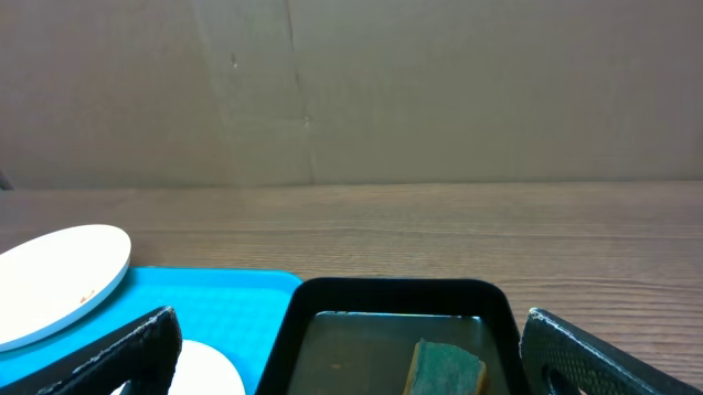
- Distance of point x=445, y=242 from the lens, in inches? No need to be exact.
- Approx. 18in.
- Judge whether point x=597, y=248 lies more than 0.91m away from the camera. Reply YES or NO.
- NO.
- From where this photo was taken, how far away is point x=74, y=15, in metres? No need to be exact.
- Approx. 0.58m.
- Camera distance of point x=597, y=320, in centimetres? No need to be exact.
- Approx. 32cm.
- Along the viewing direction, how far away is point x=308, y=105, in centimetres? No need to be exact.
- Approx. 60cm.
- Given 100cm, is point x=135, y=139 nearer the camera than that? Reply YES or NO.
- YES.
